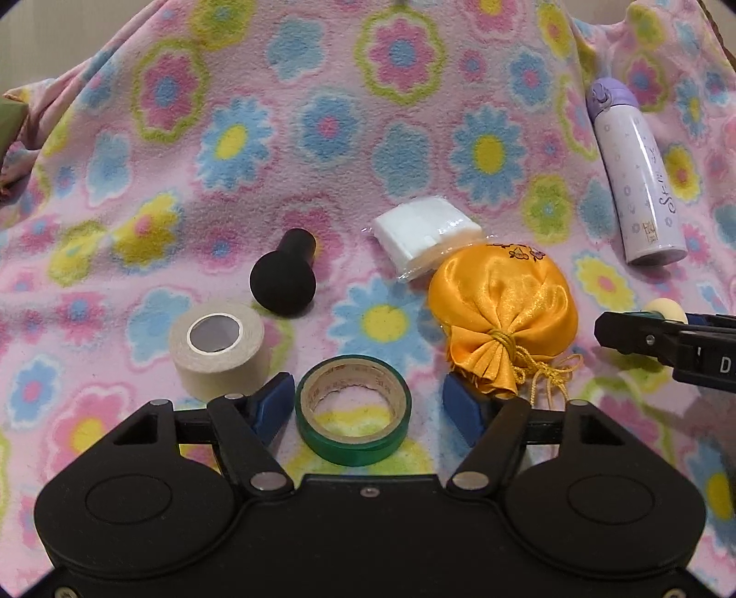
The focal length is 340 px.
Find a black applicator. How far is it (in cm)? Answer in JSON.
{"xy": [285, 275], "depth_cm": 18.0}
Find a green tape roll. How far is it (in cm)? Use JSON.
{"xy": [353, 409], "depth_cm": 14.7}
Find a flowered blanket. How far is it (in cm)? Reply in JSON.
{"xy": [322, 152], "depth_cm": 21.3}
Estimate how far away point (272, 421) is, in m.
0.112
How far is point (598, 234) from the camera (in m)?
0.248
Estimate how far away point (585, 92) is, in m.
0.238
